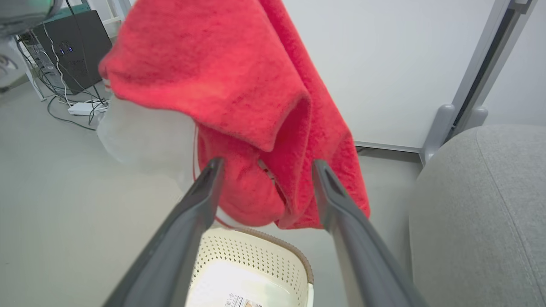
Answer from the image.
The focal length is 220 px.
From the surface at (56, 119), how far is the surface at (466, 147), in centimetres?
181.1
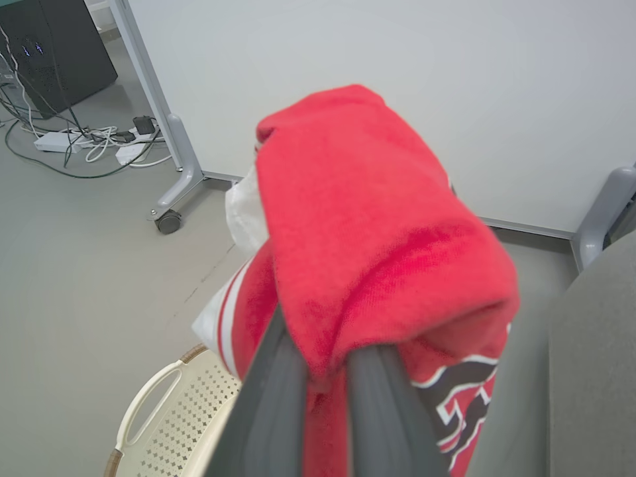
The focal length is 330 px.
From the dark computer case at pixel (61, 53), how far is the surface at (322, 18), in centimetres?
164.6
